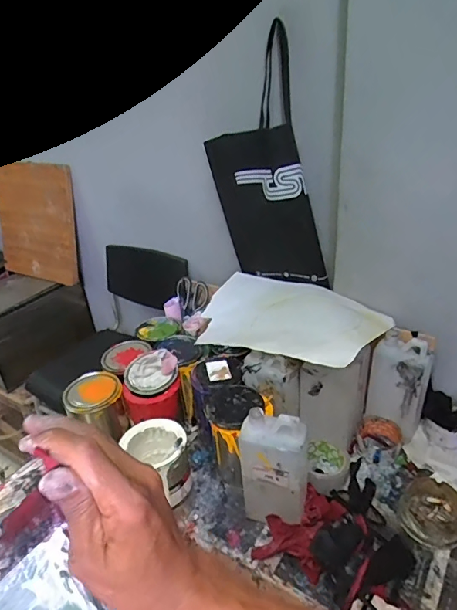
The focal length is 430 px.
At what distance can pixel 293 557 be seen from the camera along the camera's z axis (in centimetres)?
65.3

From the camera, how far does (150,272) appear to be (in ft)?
4.23

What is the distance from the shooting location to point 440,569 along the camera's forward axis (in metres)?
0.64

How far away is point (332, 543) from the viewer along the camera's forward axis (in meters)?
0.66

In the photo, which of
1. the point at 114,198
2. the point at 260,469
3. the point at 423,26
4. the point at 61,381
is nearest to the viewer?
the point at 260,469

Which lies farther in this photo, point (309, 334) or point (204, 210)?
point (204, 210)

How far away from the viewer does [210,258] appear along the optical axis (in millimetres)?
1142

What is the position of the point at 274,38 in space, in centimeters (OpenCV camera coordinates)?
(8.5, -49.2, 80.1)

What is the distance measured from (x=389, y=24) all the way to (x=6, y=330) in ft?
4.17

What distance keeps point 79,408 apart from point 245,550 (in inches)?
14.74

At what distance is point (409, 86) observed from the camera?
31.51 inches

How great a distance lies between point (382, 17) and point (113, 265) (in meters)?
0.93

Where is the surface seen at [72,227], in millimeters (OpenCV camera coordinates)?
(-494, -247, 1379)

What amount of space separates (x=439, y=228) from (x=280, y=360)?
410mm

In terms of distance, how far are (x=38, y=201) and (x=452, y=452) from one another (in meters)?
1.30

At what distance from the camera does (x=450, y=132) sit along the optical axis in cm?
72.9

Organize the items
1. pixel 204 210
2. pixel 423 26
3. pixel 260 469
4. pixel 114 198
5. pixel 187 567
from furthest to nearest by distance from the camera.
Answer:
pixel 114 198 > pixel 204 210 > pixel 423 26 > pixel 260 469 > pixel 187 567

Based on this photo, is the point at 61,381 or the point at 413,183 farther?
the point at 61,381

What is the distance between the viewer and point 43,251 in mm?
1424

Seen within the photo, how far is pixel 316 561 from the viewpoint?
64.4 cm

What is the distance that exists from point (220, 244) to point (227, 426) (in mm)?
523

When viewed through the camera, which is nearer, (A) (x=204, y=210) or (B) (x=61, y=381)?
(A) (x=204, y=210)

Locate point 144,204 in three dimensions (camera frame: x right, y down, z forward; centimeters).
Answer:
(-23.6, -28.4, 122.3)
